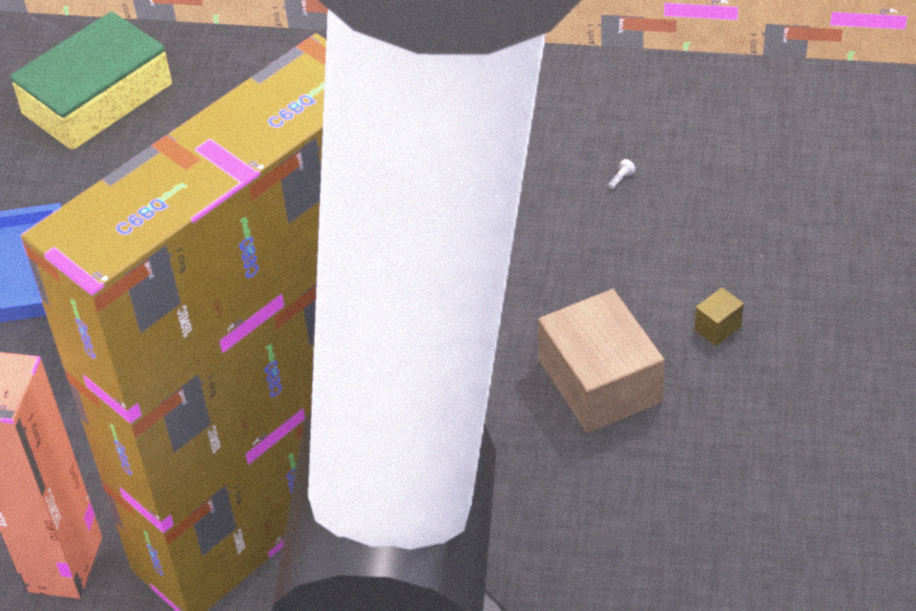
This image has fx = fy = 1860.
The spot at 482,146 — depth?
0.698 m.
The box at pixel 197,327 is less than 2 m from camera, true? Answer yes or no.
Yes.
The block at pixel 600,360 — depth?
1.188 m.
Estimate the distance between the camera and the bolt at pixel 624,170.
1.351 m.
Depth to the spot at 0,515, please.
1.084 m.
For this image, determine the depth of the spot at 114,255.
0.913 m.
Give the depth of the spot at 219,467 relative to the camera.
1.061 m.
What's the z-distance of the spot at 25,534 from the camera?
1.096 m.
